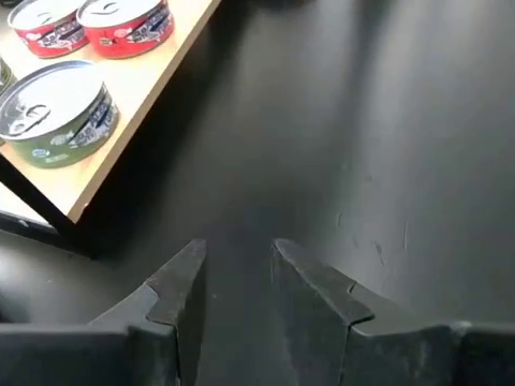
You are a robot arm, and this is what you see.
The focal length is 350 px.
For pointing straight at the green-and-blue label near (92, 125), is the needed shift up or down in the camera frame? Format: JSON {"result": "up"}
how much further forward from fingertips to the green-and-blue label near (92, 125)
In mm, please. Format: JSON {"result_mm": 152}
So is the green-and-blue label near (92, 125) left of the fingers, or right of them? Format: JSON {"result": "left"}
